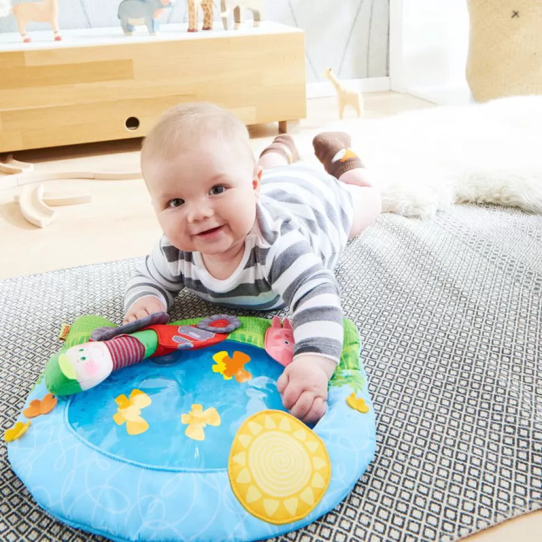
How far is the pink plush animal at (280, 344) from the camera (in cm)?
85.8
